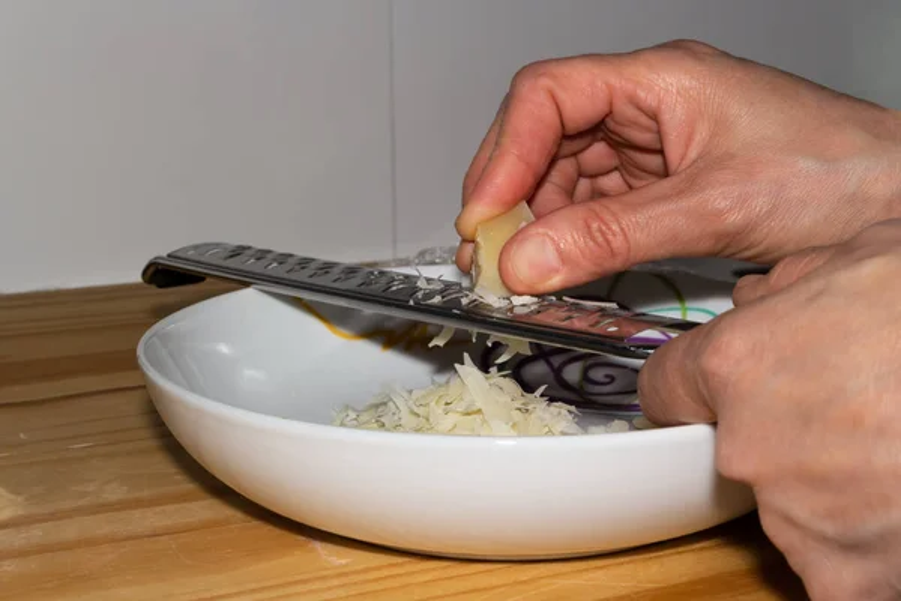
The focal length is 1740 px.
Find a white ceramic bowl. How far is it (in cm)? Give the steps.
Location: (422, 480)
Opposite edges: (147, 380), (751, 502)
Span in the image = √((751 − 147)² + (502 − 380)²) = 616 px
Real span ≈ 18.1 cm
Distance from the camera = focal length × real span ÷ span in the image = 1740 × 18.1 ÷ 616 = 51.1 cm
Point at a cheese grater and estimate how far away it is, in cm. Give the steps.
Location: (422, 301)
Opposite edges: (152, 260), (697, 323)
Span in the image = √((697 − 152)² + (323 − 260)²) = 549 px
Real span ≈ 19.2 cm
Distance from the camera = focal length × real span ÷ span in the image = 1740 × 19.2 ÷ 549 = 60.9 cm
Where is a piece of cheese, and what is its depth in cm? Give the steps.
Location: (493, 248)
Opposite edges: (479, 290), (521, 202)
Span in the image = √((521 − 479)² + (290 − 202)²) = 98 px
Real span ≈ 3.6 cm
Distance from the camera = focal length × real span ÷ span in the image = 1740 × 3.6 ÷ 98 = 63.9 cm
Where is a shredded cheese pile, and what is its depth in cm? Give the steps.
Location: (466, 409)
Opposite edges: (343, 409), (577, 412)
Span in the image = √((577 − 343)² + (412 − 409)²) = 234 px
Real span ≈ 7.9 cm
Distance from the camera = focal length × real span ÷ span in the image = 1740 × 7.9 ÷ 234 = 58.7 cm
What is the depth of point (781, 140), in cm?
64.5
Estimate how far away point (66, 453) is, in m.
0.638
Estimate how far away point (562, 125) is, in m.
0.694
